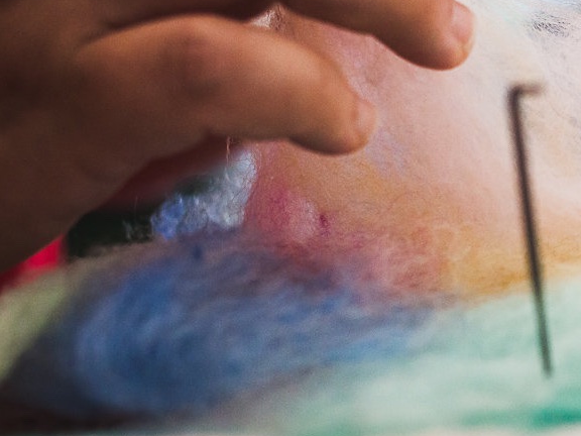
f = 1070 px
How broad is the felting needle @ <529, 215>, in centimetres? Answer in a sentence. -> Measured across, the felting needle @ <529, 215> comes to 0.2 centimetres.
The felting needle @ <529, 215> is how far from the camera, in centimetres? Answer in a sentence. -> The camera sees the felting needle @ <529, 215> at a depth of 20.2 centimetres.
